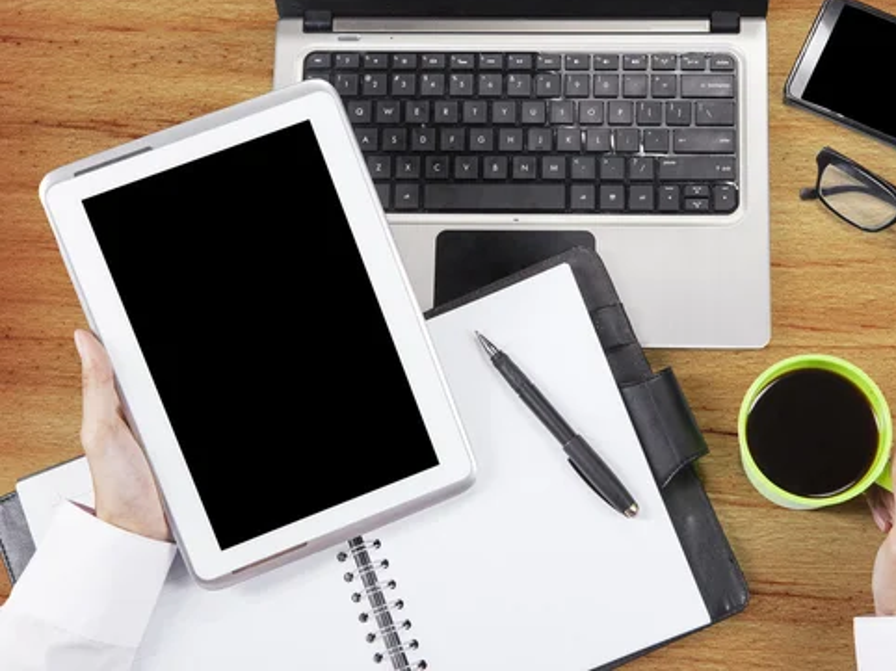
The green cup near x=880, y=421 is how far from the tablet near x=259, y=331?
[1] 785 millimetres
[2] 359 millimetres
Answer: 2
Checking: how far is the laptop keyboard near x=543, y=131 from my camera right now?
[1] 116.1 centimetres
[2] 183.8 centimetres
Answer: 1
